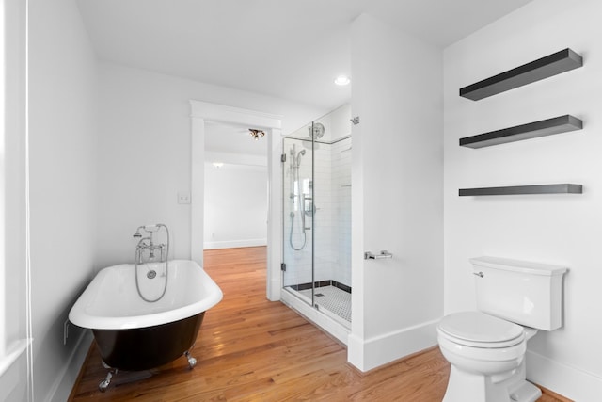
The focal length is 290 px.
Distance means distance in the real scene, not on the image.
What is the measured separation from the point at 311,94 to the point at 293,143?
23.8 inches

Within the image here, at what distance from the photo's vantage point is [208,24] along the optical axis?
2.14 m

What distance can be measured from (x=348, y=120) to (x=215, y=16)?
1580 mm

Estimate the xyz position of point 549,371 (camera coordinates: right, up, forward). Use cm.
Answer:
(152, -104, 176)

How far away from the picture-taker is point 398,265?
2166 millimetres

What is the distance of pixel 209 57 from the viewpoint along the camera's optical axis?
2605 millimetres

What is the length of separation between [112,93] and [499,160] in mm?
3342

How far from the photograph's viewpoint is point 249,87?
126 inches

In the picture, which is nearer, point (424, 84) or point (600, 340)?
point (600, 340)

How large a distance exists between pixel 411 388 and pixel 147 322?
1594 millimetres

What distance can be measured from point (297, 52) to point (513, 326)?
8.16 ft

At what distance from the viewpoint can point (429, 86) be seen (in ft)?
7.73

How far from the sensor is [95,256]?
103 inches

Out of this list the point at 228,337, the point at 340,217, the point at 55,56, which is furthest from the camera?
the point at 340,217

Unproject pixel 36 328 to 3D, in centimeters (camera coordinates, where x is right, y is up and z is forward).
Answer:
(-122, -59, 133)

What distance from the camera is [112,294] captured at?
2285 mm

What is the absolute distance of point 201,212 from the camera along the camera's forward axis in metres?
3.02

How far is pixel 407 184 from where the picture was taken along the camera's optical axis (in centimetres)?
222

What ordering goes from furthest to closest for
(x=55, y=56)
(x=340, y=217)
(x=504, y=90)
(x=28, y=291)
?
(x=340, y=217)
(x=504, y=90)
(x=55, y=56)
(x=28, y=291)

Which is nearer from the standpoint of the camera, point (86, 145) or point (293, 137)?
point (86, 145)

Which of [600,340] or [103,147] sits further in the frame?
[103,147]

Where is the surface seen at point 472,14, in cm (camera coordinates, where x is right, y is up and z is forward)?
(120, 130, 201)

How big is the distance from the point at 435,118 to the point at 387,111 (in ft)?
1.77
